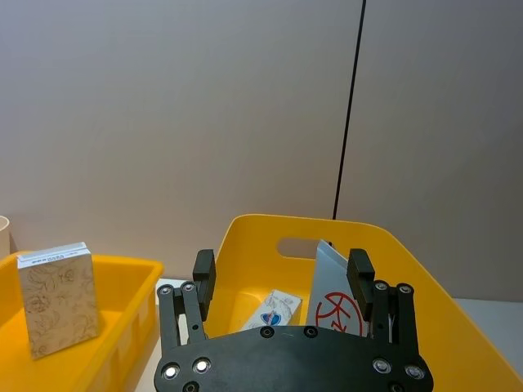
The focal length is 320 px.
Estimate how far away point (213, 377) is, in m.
0.106
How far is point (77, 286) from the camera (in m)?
0.321
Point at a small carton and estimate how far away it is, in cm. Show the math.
Position in the image: (57, 285)
Edges: (52, 248), (67, 346)
Span in pixels = sqrt((67 - 52)^2 + (346 - 248)^2) = 99 px
Physical span: about 10.4 cm
Distance from the camera = focal length * physical span / span in pixels = 320 * 10.4 / 99 = 33.6 cm
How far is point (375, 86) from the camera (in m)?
0.402
